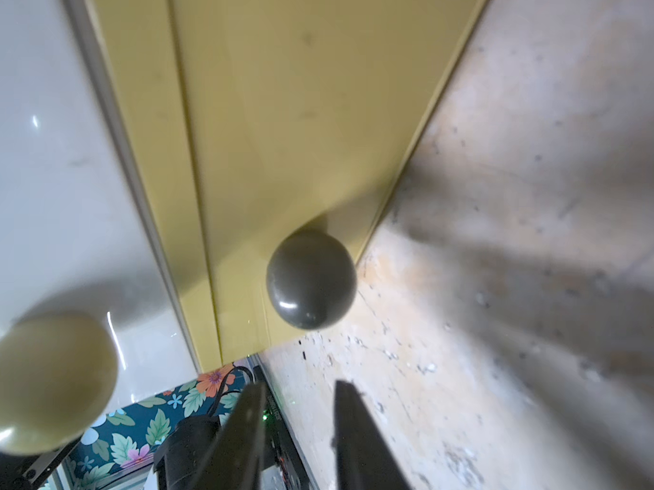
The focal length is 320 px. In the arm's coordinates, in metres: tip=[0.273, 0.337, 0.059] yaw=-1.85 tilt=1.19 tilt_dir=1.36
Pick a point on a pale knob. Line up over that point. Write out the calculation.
Pale knob: pixel (44, 385)
Going straight down, the gripper lands at: (421, 349)
Error right in the image ≈ -0.007 m
Error up in the image ≈ 0.026 m (measured in the arm's xy plane; from this camera angle, the point appears below the landing spot)
Image right, in the arm's axes = (cos(yaw), sin(yaw)) = (cos(-1.85), sin(-1.85)) = (-0.276, -0.961)
Image up, in the arm's axes = (-sin(yaw), cos(yaw)) = (0.961, -0.276)
Move = error right · image right + error up · image up = -0.007 · (-0.276, -0.961) + 0.026 · (0.961, -0.276) = (0.027, 0.000) m
New position = tip + move = (0.273, 0.337) + (0.027, 0.000) = (0.300, 0.337) m
Distance to move = √(0.027² + 0.000²) = 0.027 m
Already lined up (within 0.02 m)? 0.027 ≥ 0.02, so no
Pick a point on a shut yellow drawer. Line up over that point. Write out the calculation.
Shut yellow drawer: pixel (287, 87)
Going straight down, the gripper lands at: (421, 349)
Error right in the image ≈ -0.006 m
Error up in the image ≈ 0.082 m
Image right, in the arm's axes = (cos(yaw), sin(yaw)) = (cos(-1.85), sin(-1.85)) = (-0.276, -0.961)
Image up, in the arm's axes = (-sin(yaw), cos(yaw)) = (0.961, -0.276)
Move = error right · image right + error up · image up = -0.006 · (-0.276, -0.961) + 0.082 · (0.961, -0.276) = (0.080, -0.017) m
New position = tip + move = (0.273, 0.337) + (0.080, -0.017) = (0.353, 0.320) m
Distance to move = √(0.080² + (-0.017)²) = 0.082 m
Already lined up (within 0.02 m)? 0.082 ≥ 0.02, so no
